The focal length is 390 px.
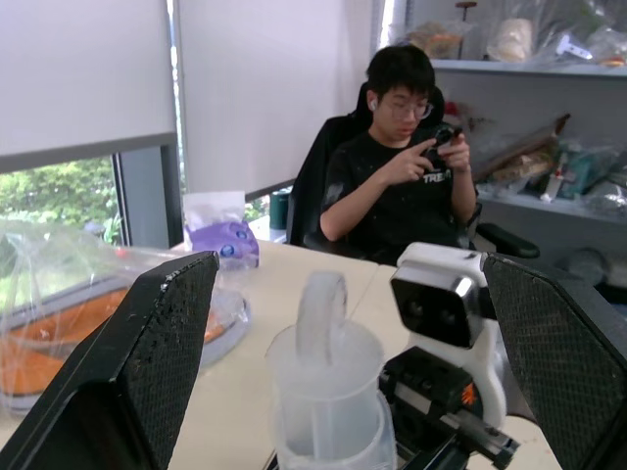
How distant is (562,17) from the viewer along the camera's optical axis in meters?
1.283

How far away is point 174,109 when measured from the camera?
0.916 meters

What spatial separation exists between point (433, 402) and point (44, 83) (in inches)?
31.60

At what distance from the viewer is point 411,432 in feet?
0.636

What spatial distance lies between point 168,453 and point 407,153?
937mm

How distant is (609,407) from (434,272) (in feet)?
0.440

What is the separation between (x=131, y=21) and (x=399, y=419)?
893mm

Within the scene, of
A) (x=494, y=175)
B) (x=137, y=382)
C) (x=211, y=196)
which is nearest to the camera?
(x=137, y=382)

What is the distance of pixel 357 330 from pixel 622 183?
1518mm

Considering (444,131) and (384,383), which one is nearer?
(384,383)

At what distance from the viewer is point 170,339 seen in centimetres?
7.4

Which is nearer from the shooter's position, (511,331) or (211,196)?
(511,331)

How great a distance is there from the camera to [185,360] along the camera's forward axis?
80 mm

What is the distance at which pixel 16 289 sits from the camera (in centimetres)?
34.3

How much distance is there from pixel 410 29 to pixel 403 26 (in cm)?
14.5

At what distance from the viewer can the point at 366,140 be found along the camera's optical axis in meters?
1.090

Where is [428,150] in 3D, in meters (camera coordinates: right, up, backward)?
(0.282, 0.216, -0.942)

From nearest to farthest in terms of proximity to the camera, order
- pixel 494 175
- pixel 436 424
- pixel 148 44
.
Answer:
pixel 436 424
pixel 148 44
pixel 494 175

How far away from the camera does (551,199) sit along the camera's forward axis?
1.363 metres

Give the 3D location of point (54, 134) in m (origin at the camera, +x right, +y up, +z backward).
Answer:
(-0.478, 0.192, -0.701)

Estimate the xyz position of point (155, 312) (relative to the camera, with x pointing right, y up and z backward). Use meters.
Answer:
(-0.028, -0.013, -0.068)

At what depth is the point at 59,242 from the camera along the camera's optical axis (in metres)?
0.374

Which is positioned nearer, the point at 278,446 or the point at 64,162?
the point at 278,446
